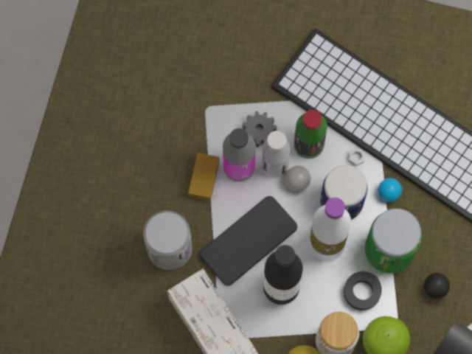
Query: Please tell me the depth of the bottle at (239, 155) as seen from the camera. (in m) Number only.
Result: 2.37
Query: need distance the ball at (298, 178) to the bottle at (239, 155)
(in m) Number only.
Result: 0.13
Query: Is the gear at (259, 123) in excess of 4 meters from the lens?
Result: no
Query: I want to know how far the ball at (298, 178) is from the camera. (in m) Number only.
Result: 2.45
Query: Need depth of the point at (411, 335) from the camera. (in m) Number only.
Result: 2.42
